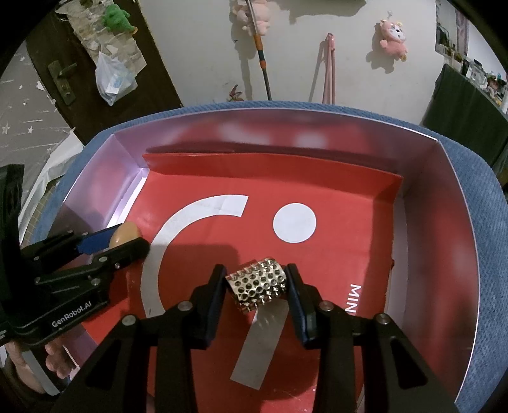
The real width of the studded gold cylinder is roughly 3.1 centimetres.
